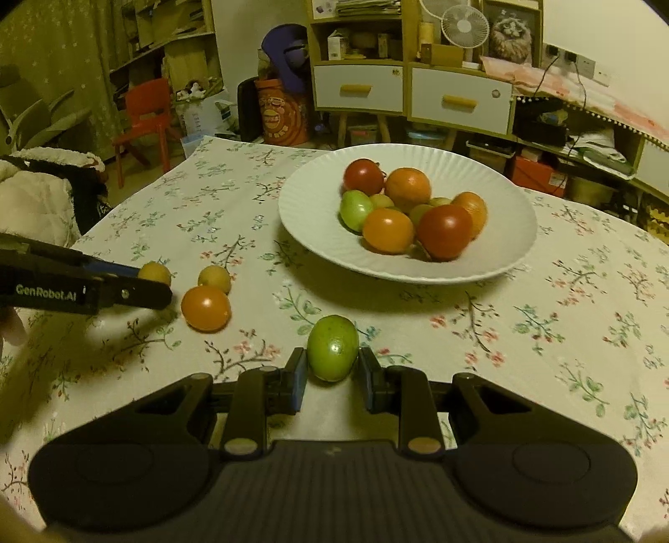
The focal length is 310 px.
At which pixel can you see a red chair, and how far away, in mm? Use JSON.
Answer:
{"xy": [144, 117], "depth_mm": 1315}

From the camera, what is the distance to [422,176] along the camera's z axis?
0.248 metres

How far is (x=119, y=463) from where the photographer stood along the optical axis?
41mm

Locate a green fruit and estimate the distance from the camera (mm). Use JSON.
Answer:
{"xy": [333, 348], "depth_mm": 140}

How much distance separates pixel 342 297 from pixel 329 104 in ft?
3.797

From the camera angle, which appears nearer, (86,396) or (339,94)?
(86,396)

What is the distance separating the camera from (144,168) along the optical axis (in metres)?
1.463

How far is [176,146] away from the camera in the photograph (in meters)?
1.441

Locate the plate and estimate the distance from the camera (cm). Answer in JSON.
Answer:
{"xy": [502, 247], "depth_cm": 19.8}

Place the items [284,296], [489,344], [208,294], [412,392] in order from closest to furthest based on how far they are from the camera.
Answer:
[412,392] < [489,344] < [208,294] < [284,296]

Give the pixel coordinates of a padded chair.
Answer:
(38, 196)

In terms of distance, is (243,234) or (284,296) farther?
(243,234)

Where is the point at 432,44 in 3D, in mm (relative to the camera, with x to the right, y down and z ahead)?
(339, -814, 778)

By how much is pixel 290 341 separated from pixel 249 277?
7.1cm

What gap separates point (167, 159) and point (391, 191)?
145.2cm

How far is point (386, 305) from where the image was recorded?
8.00 inches

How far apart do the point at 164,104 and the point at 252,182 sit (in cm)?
150.3

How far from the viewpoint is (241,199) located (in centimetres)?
32.4

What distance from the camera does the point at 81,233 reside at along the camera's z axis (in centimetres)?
44.0

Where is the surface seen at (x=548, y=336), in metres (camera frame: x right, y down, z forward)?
(0.145, 0.035, 0.169)

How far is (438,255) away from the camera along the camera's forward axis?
196 mm
